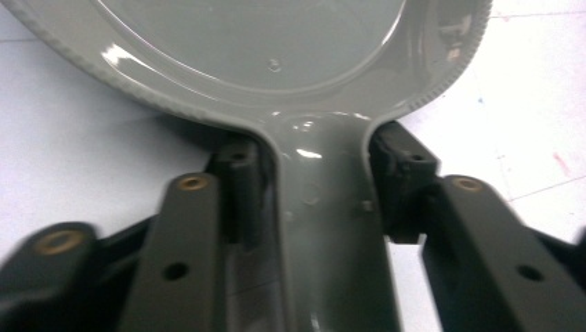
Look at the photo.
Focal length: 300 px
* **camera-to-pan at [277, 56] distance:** 4.6 inches
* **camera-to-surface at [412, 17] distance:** 5.2 inches
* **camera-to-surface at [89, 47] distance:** 3.2 inches
